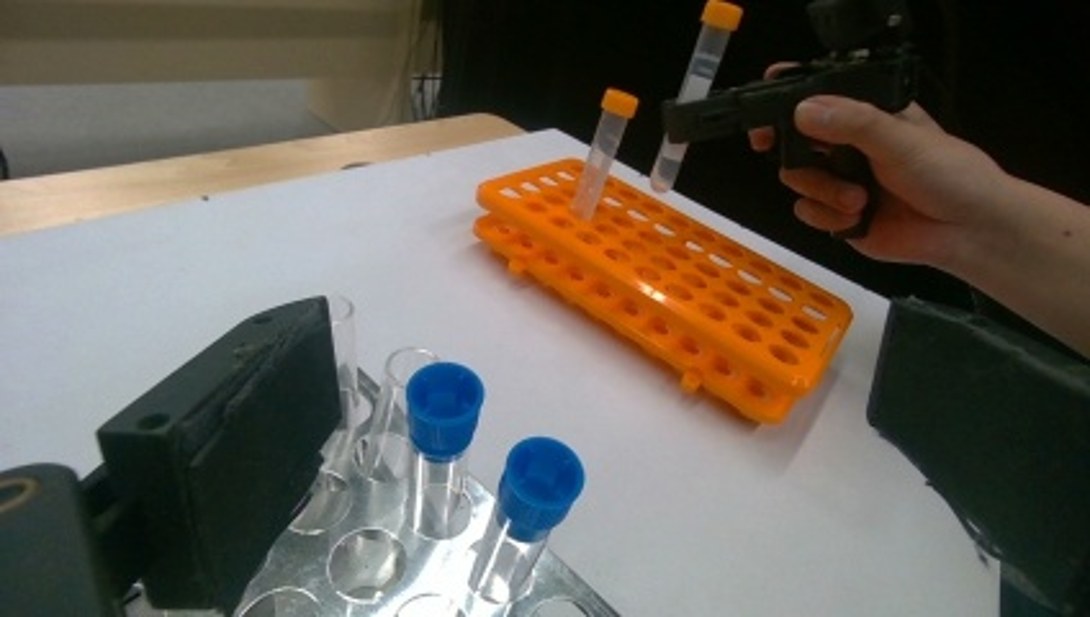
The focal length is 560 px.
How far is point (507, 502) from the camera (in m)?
0.109
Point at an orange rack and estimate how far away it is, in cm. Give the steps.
Location: (715, 312)
Edges: (480, 190), (818, 374)
Apparent size = sqrt((818 - 480)**2 + (374 - 190)**2) = 385 px
Physical size ~ 23.6 cm
Depth = focal length * physical size / apparent size = 560 * 23.6 / 385 = 34.3 cm
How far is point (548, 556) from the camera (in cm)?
15.4
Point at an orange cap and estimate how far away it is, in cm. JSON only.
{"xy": [618, 101], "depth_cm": 33.8}
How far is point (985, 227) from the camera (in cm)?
31.6
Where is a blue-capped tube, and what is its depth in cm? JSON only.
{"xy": [543, 471], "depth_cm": 10.5}
